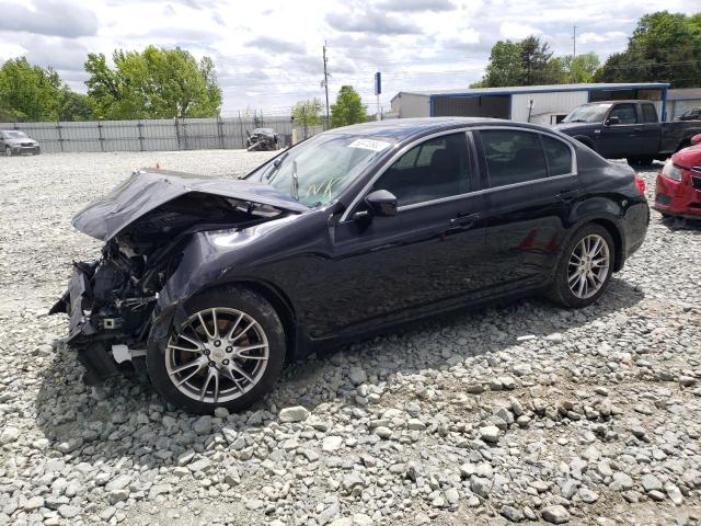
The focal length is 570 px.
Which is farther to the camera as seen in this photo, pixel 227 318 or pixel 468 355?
pixel 468 355

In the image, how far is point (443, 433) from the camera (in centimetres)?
326

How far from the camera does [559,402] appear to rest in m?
3.54

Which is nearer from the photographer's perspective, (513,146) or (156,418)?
(156,418)

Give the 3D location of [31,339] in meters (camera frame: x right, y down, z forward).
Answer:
(-2.59, 0.62, 4.60)

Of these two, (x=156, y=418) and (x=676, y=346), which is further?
(x=676, y=346)

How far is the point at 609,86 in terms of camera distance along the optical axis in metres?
41.1

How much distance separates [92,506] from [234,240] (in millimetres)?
1598

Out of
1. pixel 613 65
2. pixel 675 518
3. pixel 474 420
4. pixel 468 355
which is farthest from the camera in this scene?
pixel 613 65

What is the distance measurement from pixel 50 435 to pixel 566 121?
565 inches

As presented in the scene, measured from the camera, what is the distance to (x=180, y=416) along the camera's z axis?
3.46 m

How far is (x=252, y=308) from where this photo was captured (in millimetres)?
3410

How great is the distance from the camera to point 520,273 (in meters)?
4.59

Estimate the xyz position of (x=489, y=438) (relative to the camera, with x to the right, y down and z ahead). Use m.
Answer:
(0.78, 0.99, 3.19)

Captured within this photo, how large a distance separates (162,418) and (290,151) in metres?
2.57

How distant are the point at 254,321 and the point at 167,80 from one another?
69.5 metres

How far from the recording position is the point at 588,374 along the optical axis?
3.90 meters

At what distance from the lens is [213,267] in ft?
10.8

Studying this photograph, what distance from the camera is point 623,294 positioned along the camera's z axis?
17.6 feet

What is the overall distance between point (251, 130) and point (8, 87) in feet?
114

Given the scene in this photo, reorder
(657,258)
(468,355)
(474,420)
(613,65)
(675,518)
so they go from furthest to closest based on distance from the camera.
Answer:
(613,65), (657,258), (468,355), (474,420), (675,518)

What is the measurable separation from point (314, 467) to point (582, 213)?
317cm

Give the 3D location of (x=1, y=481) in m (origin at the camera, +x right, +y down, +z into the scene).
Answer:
(-1.80, 1.13, 2.93)
